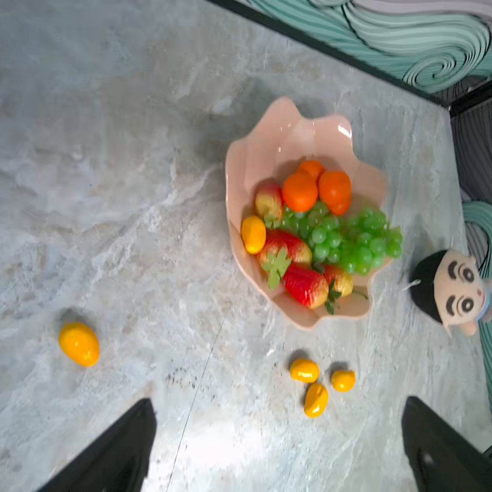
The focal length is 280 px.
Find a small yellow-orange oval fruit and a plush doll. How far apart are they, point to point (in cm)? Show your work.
Small yellow-orange oval fruit: at (78, 342), depth: about 22.8 cm
Plush doll: at (450, 292), depth: about 43.1 cm
Gap across the image: about 43.3 cm
Depth gap = 43.1 - 22.8 = 20.3 cm
Total distance = sqrt(gap across the image^2 + depth gap^2) = sqrt(43.3^2 + 20.3^2) = 47.8 cm
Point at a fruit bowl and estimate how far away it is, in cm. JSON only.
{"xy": [289, 139], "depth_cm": 34.7}
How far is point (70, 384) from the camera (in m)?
0.24
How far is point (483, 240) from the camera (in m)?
0.65
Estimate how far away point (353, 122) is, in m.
0.47
